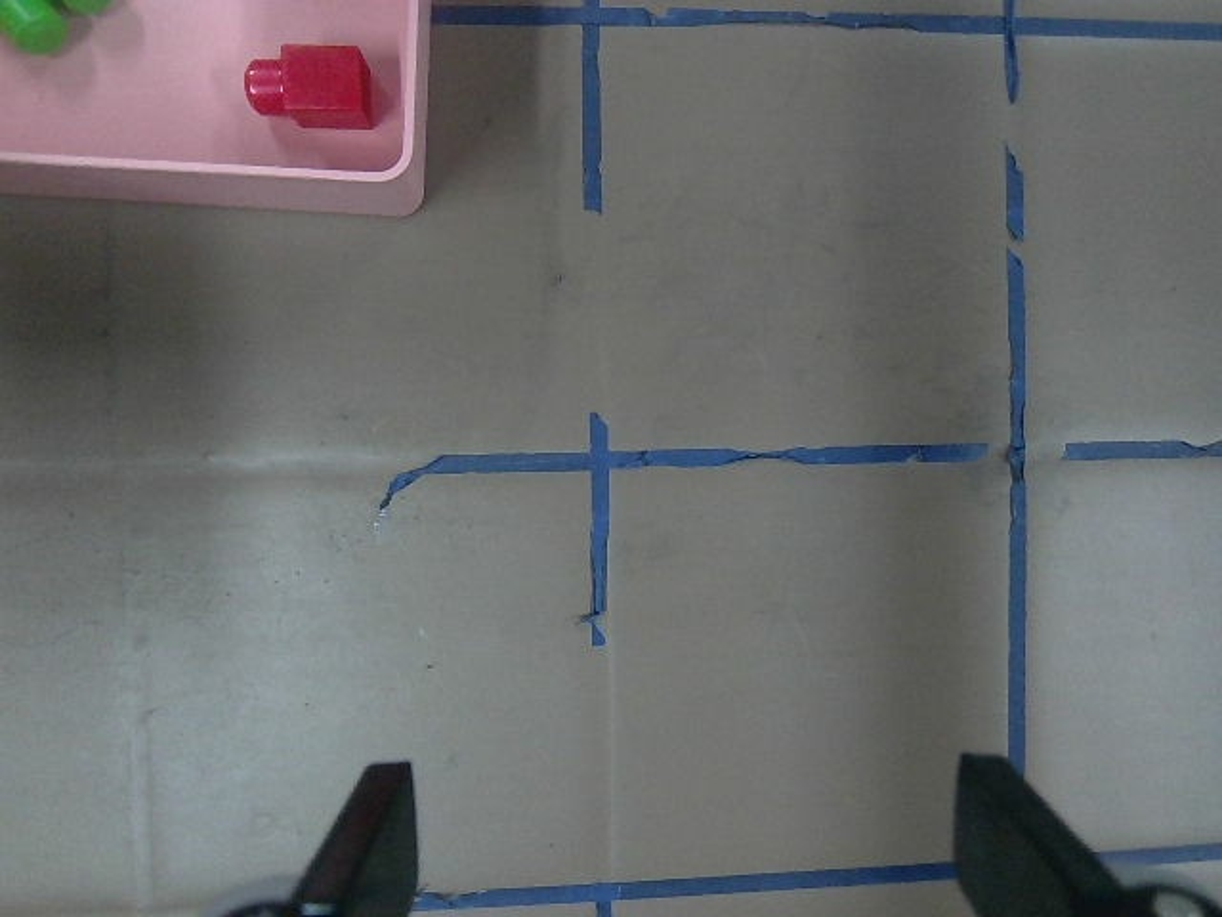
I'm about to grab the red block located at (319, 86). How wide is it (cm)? I'd say 4.0cm.
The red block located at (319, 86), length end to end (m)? 0.061m, roughly.
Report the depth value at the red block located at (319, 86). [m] It's roughly 0.437m from the lens.
